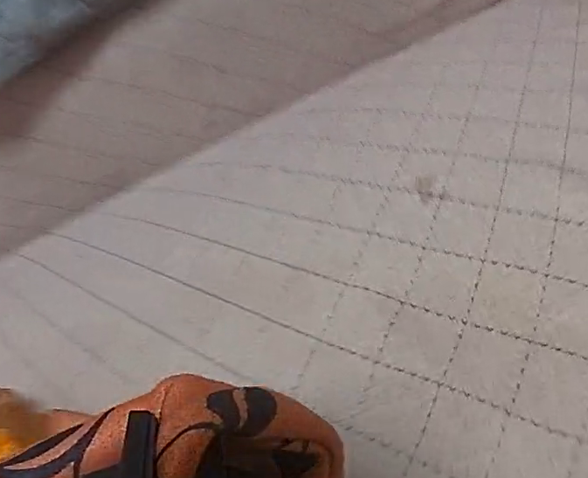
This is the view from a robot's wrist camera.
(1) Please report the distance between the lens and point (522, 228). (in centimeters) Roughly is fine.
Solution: 26 cm.
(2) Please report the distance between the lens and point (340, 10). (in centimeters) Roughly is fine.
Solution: 42 cm.
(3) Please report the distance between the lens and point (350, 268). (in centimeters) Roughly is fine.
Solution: 29 cm.
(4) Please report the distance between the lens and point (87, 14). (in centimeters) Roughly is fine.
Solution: 37 cm.
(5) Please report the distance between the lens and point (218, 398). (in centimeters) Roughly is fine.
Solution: 11 cm.
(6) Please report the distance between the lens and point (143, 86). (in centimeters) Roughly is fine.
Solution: 43 cm.
